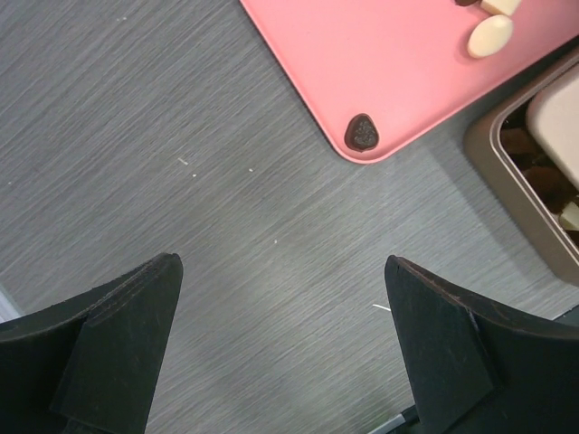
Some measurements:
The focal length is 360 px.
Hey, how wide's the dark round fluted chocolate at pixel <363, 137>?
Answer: roughly 0.028 m
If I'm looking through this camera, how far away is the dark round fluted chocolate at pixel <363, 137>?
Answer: roughly 0.311 m
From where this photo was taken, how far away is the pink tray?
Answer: roughly 0.316 m
